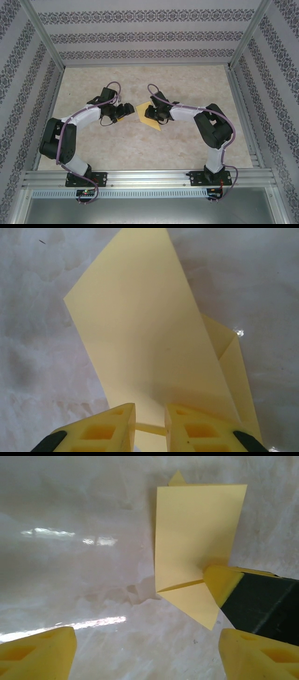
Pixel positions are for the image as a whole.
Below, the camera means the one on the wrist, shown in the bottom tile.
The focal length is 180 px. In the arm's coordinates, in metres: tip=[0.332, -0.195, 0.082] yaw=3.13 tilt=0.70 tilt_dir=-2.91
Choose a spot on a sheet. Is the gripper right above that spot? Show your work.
Sheet: pixel (196, 530)
Spot straight below the gripper: (93, 593)
Error right in the picture ≈ 0.093 m
Error up in the picture ≈ 0.045 m
Picture right, in the arm's axes = (cos(yaw), sin(yaw)) = (cos(3.13), sin(3.13)) = (-1.000, 0.012)
Picture up, in the arm's axes = (-sin(yaw), cos(yaw)) = (-0.012, -1.000)
Move = error right * picture right + error up * picture up = 0.093 * (-1.000, 0.012) + 0.045 * (-0.012, -1.000) = (-0.094, -0.044) m
Goal = tip + move = (0.332, -0.195) + (-0.094, -0.044) = (0.238, -0.239) m
Length of the move = sqrt((-0.094)^2 + (-0.044)^2) = 0.104 m
Lined up (within 0.02 m)? 0.104 >= 0.02, so no
